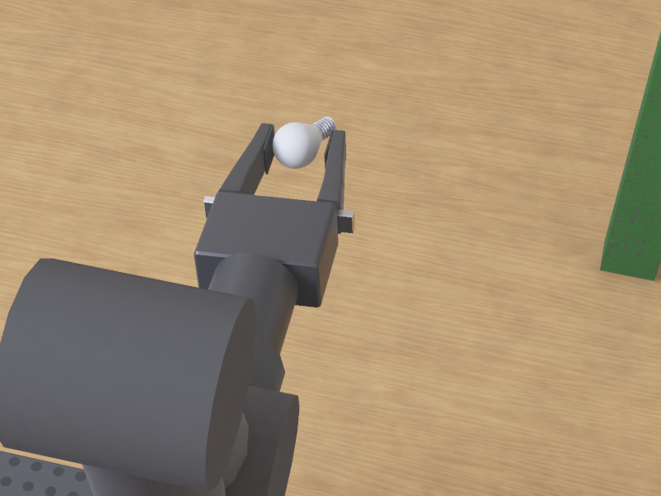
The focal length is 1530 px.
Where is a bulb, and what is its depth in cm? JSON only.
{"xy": [301, 141], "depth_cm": 103.5}
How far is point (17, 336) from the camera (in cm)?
64.1
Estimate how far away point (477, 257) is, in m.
2.159
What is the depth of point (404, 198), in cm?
222.4
